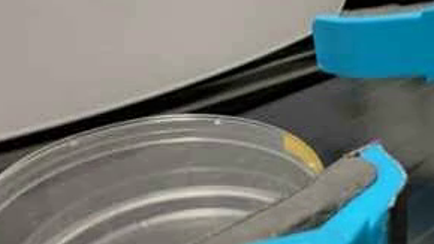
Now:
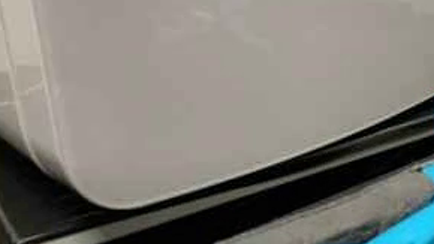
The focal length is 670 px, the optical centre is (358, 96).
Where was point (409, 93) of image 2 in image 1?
[292, 26]
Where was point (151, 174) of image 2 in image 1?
[4, 105]
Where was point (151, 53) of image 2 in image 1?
out of view
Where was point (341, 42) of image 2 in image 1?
out of view
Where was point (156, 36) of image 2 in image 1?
out of view
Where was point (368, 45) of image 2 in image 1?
out of view
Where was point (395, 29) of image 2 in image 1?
out of view
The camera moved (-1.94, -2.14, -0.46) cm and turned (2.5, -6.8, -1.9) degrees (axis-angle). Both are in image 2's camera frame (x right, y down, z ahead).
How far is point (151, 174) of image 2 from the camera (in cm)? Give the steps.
Same point in image 1: (4, 105)
Lens distortion: small
With the camera's turn undone = (4, 105) rotated by (-2.5, 6.8, 1.9) degrees = (99, 123)
Disparity in x = 99 - 151 = -52 px
Pixels from centre = 99 - 358 = -259 px
Depth = (focal length · move right - pixels from centre · move ahead) / disparity = (670 · (-1.94) - (-259) · (-0.46)) / (-52) = (-1299.8 - 119.14) / (-52) = -1418.94 / (-52) = 27.3 cm
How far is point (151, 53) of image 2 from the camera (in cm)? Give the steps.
Same point in image 1: out of view, so can't triangulate
Estimated depth ≈ 26.8 cm
